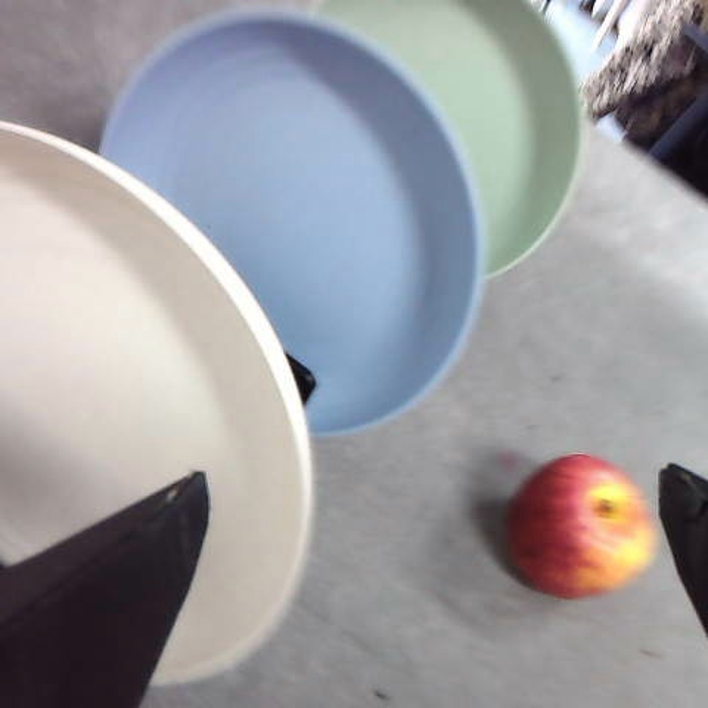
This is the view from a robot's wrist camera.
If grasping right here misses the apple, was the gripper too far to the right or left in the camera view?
Left
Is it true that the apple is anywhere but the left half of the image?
Yes
